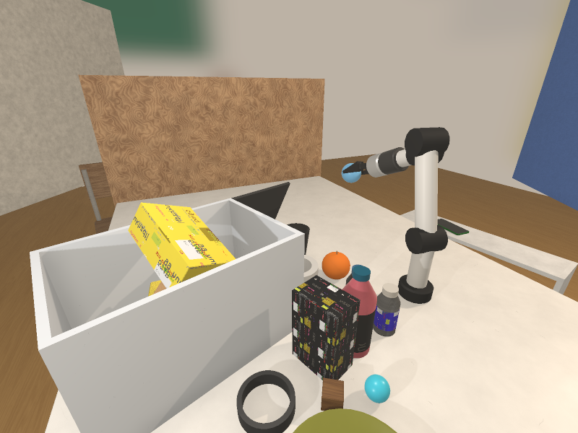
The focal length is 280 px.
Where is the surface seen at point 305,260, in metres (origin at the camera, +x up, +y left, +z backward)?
(-0.118, -0.044, -0.755)

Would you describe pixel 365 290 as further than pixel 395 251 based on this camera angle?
No

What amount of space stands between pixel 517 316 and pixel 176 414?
2.338 feet

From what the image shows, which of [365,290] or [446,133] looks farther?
[446,133]

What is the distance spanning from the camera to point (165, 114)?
123.0 centimetres

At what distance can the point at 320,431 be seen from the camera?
39.8 cm

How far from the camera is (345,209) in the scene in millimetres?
1192

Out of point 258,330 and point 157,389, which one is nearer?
point 157,389

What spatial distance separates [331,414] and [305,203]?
0.914m

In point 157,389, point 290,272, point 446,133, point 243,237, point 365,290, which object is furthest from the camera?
point 243,237

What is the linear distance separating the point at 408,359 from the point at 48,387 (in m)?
1.661

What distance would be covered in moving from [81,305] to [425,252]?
2.310ft

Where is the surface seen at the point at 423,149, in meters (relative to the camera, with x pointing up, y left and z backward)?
(0.136, -0.273, -0.569)

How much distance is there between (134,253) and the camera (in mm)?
564

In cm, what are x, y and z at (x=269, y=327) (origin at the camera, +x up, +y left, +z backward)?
(-21.0, 3.6, -52.8)

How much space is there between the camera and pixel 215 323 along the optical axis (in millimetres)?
433

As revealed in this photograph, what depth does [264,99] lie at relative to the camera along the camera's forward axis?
138.0cm

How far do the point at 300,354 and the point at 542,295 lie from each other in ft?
2.050

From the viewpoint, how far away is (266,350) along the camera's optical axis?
0.542 metres

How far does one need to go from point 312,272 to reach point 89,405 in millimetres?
475

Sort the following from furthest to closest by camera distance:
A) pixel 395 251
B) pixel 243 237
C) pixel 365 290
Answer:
pixel 395 251 > pixel 243 237 > pixel 365 290

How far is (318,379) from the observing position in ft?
1.593

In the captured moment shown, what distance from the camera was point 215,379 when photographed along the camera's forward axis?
471mm
